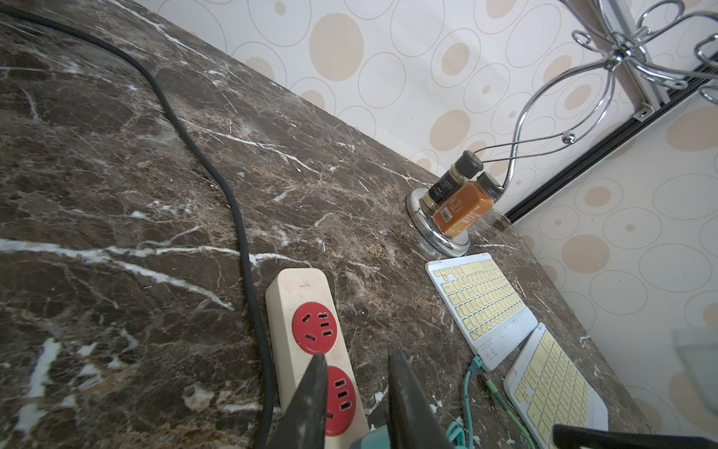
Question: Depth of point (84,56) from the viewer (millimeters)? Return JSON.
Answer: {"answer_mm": 257}

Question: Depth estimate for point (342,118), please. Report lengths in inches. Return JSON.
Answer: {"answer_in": 22.8}

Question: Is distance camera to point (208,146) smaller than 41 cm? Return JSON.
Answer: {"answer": true}

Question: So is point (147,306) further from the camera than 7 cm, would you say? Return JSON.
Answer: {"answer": true}

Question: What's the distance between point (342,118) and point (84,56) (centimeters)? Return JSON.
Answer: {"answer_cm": 41.1}

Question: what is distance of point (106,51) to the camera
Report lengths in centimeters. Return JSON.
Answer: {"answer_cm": 27.8}

